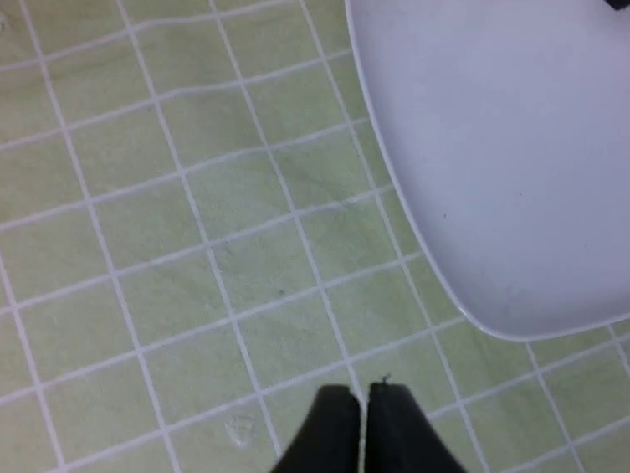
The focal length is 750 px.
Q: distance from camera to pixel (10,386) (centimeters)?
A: 36.2
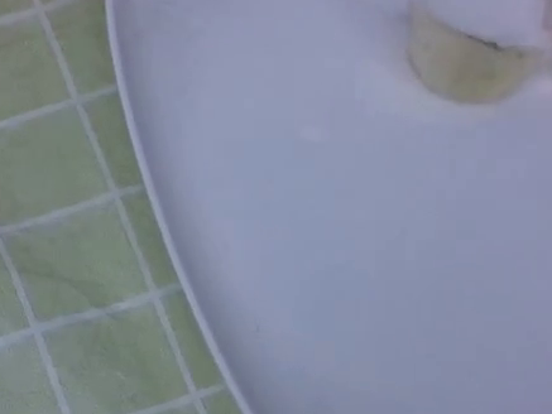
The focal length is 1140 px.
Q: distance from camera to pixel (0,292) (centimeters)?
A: 39.4
